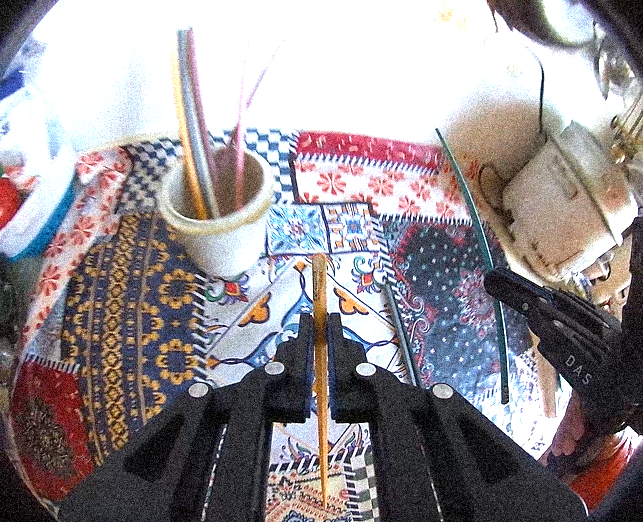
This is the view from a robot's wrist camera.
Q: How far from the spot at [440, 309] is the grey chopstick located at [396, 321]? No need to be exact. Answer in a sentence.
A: Taking depth into account, the grey chopstick located at [396, 321] and the spot at [440, 309] are 7 centimetres apart.
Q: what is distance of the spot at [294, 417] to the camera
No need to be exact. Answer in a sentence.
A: Measured from the camera, the spot at [294, 417] is 7 centimetres away.
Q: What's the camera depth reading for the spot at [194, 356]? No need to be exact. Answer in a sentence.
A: The spot at [194, 356] lies at roughly 19 centimetres from the camera.
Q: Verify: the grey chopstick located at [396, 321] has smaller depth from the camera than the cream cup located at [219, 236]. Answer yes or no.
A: no
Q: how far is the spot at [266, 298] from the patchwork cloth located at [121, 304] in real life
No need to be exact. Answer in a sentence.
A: The Euclidean distance from the patchwork cloth located at [121, 304] to the spot at [266, 298] measures 16 centimetres.
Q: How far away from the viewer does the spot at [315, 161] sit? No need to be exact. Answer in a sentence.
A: Along the camera's viewing axis, the spot at [315, 161] is 33 centimetres out.
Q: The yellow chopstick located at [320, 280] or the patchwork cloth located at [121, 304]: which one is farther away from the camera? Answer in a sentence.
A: Comparing the yellow chopstick located at [320, 280] with the patchwork cloth located at [121, 304], the object at greater depth is the patchwork cloth.
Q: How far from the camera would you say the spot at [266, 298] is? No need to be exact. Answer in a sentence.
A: Judging by eye, the spot at [266, 298] is 23 centimetres from the camera.
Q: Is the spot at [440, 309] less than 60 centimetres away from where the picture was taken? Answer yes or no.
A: yes
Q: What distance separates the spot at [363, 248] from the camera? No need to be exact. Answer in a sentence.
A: The distance between the lens and the spot at [363, 248] is 28 centimetres.
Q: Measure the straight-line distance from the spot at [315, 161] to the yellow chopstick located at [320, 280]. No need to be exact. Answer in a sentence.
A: The yellow chopstick located at [320, 280] lies at a distance from the spot at [315, 161] of about 25 centimetres.
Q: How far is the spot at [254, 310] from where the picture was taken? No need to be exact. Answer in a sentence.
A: The camera is separated from the spot at [254, 310] by 22 centimetres.
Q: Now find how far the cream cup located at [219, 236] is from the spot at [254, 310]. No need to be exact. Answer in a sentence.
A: The 3D distance between the spot at [254, 310] and the cream cup located at [219, 236] comes to 9 centimetres.
